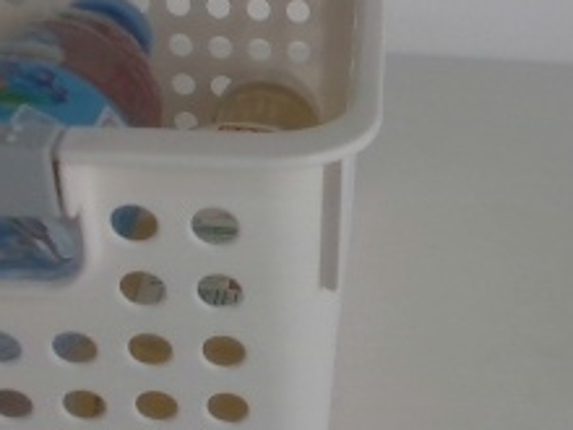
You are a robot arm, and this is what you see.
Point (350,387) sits 393 mm from the camera.
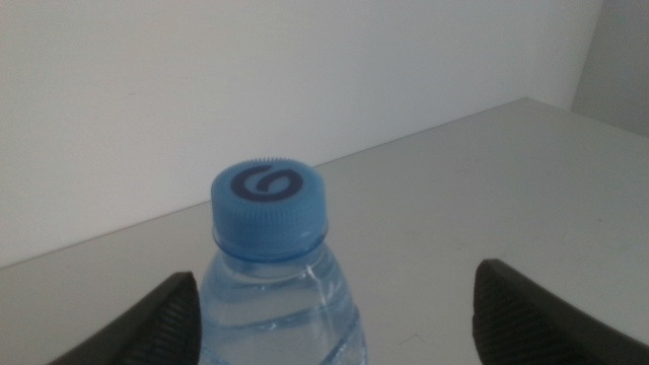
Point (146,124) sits 361 mm from the camera.
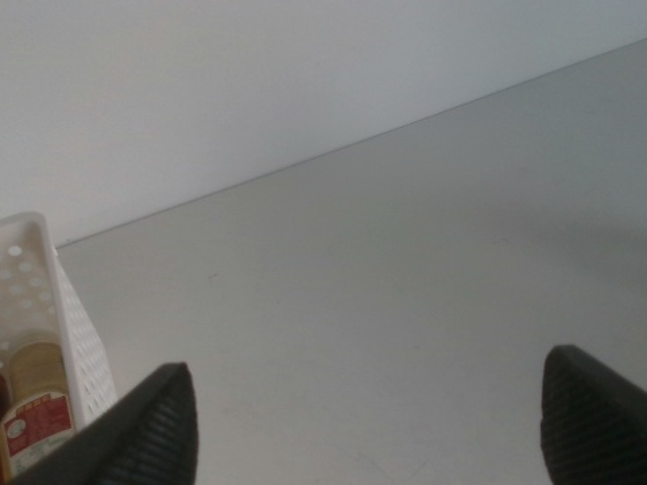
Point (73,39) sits 524 mm from the camera.
